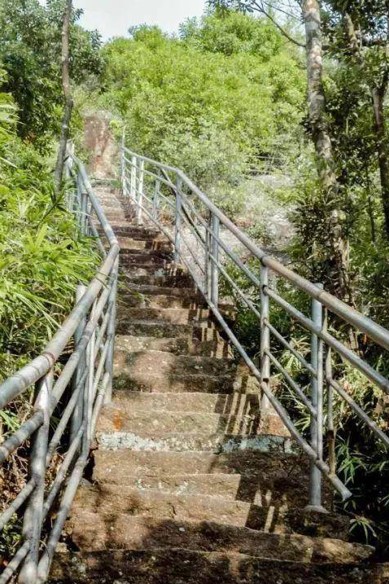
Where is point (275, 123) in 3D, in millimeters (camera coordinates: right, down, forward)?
(1634, -3364, 16168)

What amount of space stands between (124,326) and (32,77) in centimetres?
652

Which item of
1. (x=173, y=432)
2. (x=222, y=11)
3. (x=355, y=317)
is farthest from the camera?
(x=222, y=11)

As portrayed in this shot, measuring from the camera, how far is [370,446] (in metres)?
4.75

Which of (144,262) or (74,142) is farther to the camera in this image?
(74,142)

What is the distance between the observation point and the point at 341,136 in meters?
7.47

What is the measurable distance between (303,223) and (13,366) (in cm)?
362

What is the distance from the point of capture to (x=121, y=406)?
14.0 ft

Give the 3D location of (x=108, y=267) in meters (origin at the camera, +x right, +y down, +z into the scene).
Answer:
(-0.43, -0.12, 4.00)

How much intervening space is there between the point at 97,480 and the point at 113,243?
5.54 ft

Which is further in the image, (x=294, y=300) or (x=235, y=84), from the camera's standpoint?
(x=235, y=84)

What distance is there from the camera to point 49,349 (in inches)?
84.6

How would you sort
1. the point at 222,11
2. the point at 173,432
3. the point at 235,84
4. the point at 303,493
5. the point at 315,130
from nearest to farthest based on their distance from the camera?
the point at 303,493
the point at 173,432
the point at 315,130
the point at 222,11
the point at 235,84

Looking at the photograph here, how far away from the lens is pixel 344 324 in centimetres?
579

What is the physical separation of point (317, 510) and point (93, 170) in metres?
18.4

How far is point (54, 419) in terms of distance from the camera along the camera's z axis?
14.5 feet

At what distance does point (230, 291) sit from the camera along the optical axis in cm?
724

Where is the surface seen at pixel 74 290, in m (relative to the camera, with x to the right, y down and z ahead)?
(-0.61, 0.00, 4.00)

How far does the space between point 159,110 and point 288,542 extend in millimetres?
14601

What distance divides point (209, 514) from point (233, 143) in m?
11.2

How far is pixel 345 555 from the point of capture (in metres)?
2.96

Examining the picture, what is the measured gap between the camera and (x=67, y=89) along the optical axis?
813 cm

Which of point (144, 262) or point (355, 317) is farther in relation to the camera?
point (144, 262)
